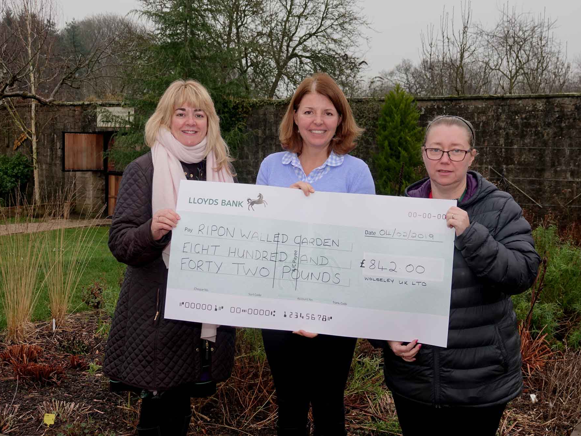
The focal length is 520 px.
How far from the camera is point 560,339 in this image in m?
4.66

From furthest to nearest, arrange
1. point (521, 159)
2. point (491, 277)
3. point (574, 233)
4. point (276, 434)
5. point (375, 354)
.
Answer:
point (521, 159), point (574, 233), point (375, 354), point (276, 434), point (491, 277)

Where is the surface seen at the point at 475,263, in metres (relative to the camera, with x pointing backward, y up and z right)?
(-1.86, -0.16, 0.66)

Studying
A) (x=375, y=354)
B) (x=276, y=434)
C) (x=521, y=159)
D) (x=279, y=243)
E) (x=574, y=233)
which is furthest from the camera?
(x=521, y=159)

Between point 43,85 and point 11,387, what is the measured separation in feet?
65.0

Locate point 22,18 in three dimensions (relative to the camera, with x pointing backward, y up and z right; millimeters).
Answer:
(-13217, 5031, -6758)

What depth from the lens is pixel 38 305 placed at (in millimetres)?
5784

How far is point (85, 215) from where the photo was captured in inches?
631

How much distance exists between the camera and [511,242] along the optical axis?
191 cm

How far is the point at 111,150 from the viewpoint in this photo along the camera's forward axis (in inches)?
532

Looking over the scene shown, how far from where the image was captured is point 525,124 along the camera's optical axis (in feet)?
35.2

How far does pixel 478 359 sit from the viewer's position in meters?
1.94

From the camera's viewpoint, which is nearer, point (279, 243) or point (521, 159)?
point (279, 243)

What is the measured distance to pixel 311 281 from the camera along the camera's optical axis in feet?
7.37

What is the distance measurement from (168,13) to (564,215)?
9248 mm

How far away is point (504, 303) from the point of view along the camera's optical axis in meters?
2.00

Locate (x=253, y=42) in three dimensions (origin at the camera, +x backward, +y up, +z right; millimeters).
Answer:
(-16157, 5437, -1143)

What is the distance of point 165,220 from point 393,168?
28.7 feet

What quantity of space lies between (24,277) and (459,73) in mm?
14985

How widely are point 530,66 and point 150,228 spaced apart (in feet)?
58.3

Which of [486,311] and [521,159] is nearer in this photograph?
[486,311]

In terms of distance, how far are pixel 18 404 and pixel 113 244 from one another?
1834 mm

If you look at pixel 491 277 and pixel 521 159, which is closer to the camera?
pixel 491 277
